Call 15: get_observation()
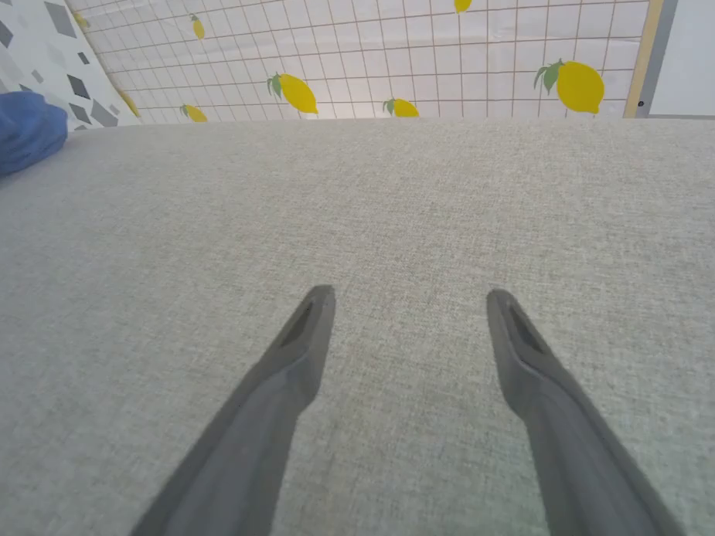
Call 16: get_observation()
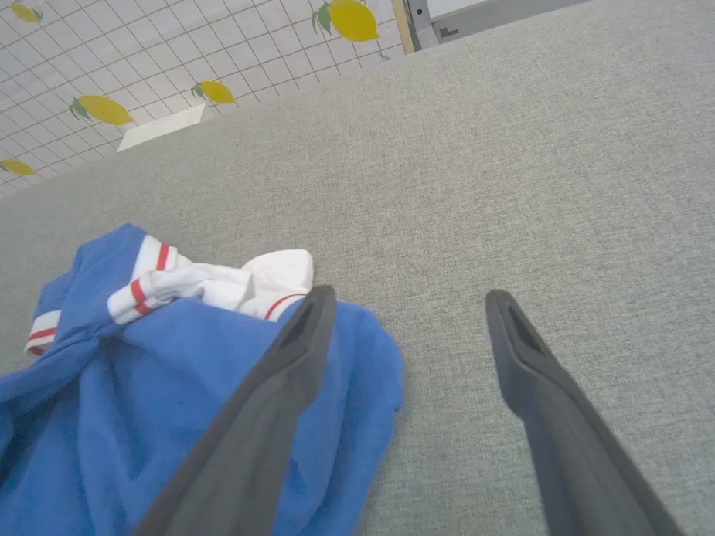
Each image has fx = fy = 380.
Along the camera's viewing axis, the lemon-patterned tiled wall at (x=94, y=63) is 80.1 centimeters out.
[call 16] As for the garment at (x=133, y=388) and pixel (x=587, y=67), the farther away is pixel (x=587, y=67).
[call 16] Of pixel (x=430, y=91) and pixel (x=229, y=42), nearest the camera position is pixel (x=430, y=91).
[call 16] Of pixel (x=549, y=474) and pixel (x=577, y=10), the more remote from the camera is pixel (x=577, y=10).
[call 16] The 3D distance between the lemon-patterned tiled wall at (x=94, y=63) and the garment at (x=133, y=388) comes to 89.2 centimeters.
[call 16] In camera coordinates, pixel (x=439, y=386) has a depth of 16.6 centimeters.
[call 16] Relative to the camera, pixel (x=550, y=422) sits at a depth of 6.8 centimeters.
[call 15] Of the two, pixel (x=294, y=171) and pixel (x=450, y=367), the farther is pixel (x=294, y=171).
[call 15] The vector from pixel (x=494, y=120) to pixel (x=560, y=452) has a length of 23.6 centimeters.
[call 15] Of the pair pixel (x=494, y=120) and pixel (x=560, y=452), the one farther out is pixel (x=494, y=120).
